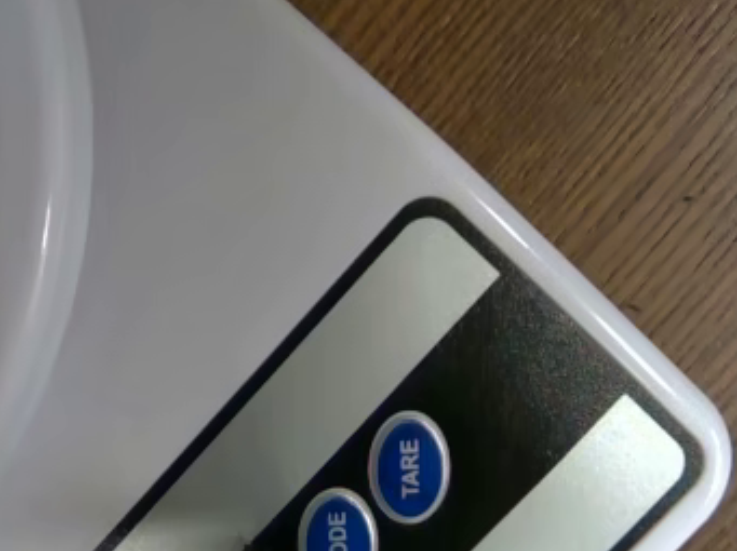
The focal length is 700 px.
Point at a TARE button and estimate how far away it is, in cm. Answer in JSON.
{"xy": [407, 474], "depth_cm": 9.6}
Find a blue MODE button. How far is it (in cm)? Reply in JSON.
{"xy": [336, 523], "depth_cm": 9.7}
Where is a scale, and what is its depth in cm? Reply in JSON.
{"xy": [206, 286], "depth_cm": 9.3}
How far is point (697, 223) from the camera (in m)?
0.11
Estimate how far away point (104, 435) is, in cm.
9.5
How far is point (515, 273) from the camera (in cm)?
9.2
